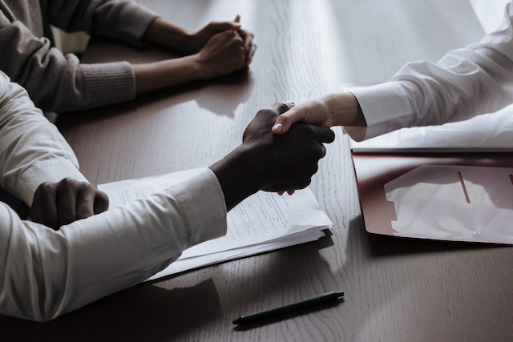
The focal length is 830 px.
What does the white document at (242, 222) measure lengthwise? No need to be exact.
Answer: It's about 27 cm long.
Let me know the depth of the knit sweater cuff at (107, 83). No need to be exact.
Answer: About 127 cm.
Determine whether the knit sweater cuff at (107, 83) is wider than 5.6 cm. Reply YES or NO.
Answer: YES
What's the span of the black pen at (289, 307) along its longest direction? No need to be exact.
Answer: 12 cm or so.
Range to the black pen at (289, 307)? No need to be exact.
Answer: Around 91 cm.
